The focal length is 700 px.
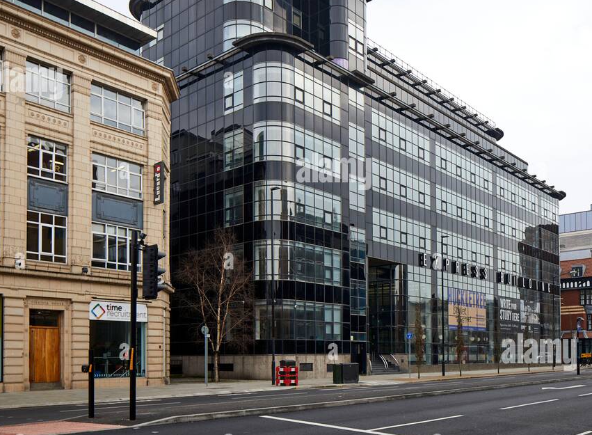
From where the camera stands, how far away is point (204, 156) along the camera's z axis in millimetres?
56238

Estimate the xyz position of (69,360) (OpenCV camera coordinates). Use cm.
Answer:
(-1086, 686, 3450)

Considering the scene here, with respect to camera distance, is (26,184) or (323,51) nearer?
(26,184)

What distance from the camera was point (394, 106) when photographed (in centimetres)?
6621

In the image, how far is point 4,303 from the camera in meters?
32.0

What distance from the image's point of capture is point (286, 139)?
167 feet

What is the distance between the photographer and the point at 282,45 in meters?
51.7

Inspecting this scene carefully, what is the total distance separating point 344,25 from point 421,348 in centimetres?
2791

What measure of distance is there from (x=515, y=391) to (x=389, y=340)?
3243 centimetres

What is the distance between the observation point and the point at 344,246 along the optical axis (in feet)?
184

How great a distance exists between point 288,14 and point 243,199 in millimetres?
17230

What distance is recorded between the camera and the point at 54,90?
35.6 meters

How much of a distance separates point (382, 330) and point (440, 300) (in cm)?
906

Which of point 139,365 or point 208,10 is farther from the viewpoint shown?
point 208,10

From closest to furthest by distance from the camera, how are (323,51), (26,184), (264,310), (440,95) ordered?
(26,184)
(264,310)
(323,51)
(440,95)

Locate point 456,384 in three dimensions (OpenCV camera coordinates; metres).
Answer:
(8.73, 9.06, 37.76)

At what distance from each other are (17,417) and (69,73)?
20996mm

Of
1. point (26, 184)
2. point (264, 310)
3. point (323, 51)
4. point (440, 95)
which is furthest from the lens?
point (440, 95)

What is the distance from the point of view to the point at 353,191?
58949mm

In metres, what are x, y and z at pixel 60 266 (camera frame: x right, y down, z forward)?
(-11.34, 2.37, 34.47)

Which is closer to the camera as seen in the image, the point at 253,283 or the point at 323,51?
the point at 253,283

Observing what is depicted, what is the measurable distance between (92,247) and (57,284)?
2988 mm

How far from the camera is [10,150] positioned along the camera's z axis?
32.8 meters
